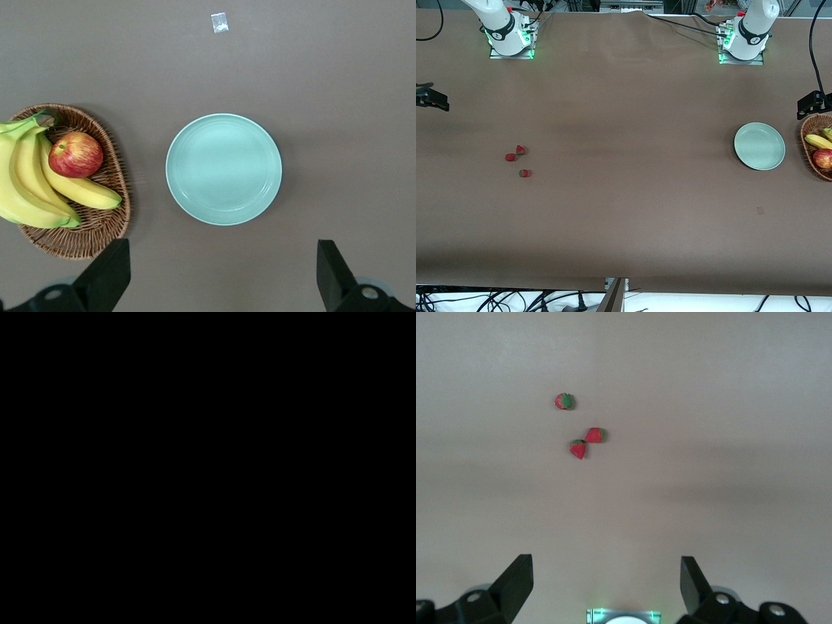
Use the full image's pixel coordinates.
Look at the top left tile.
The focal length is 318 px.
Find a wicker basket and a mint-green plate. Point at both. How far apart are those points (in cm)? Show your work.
Wicker basket: at (102, 231), depth: about 57.1 cm
Mint-green plate: at (223, 169), depth: about 55.9 cm
Gap across the image: about 24.9 cm
Depth gap = 57.1 - 55.9 = 1.2 cm
Distance = sqrt(gap across the image^2 + depth gap^2) = sqrt(24.9^2 + 1.2^2) = 24.9 cm
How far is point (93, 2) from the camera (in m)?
0.519
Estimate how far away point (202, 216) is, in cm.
56.2
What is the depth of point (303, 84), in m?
0.540
